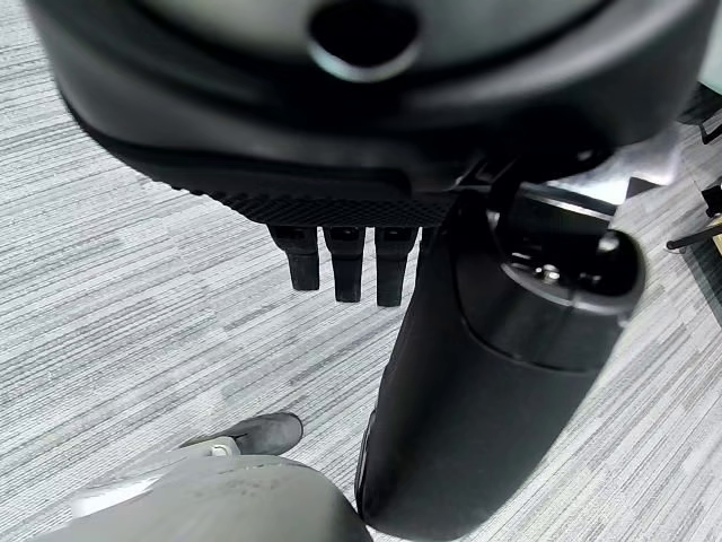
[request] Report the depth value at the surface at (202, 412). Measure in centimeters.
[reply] From the viewpoint of this photo, the surface at (202, 412) is 52.2 centimeters away.
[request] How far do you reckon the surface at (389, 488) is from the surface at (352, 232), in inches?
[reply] Measured point to point, the surface at (389, 488) and the surface at (352, 232) are 3.7 inches apart.
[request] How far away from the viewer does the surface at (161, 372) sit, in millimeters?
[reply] The z-distance from the camera to the surface at (161, 372) is 518 millimeters.
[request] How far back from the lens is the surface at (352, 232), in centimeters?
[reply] The surface at (352, 232) sits 14.1 centimeters from the camera.
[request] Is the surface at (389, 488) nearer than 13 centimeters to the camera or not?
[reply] yes
